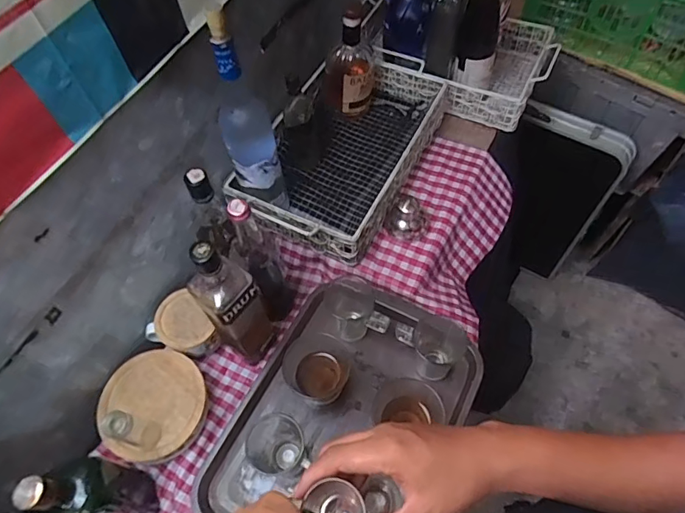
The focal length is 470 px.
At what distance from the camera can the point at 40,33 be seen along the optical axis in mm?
431

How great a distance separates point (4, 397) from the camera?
547 millimetres

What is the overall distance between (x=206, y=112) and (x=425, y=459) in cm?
57.0

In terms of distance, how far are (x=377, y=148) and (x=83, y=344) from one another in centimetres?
60.9

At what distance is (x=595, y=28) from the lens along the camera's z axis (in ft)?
3.509

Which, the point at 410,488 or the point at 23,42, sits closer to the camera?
the point at 410,488

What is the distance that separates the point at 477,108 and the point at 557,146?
13.19 inches

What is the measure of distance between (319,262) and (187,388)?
11.49 inches

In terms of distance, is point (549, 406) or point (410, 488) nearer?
point (410, 488)

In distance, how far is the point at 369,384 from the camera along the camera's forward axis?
739mm

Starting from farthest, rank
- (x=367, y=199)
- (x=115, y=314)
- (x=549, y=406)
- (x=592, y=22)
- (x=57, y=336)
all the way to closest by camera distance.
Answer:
(x=549, y=406) > (x=592, y=22) > (x=367, y=199) > (x=115, y=314) > (x=57, y=336)

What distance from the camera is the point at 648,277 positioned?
140.0 cm

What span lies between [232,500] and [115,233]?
400 millimetres

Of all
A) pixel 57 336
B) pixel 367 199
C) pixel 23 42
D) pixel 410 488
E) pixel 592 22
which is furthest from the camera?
pixel 592 22

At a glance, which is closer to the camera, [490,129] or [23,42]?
[23,42]

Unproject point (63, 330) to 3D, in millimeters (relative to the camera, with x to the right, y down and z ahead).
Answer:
(-357, 94, 598)

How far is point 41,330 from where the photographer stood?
1.845 feet

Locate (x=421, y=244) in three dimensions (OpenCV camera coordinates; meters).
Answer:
(0.135, -0.020, 0.801)

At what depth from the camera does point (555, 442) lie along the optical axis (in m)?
0.368

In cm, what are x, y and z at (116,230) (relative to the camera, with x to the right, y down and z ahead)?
(-29.7, -3.5, 61.5)

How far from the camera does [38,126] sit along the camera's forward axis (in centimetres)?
46.3

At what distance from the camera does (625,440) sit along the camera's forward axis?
0.374 metres

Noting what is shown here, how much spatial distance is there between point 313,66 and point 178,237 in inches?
16.24
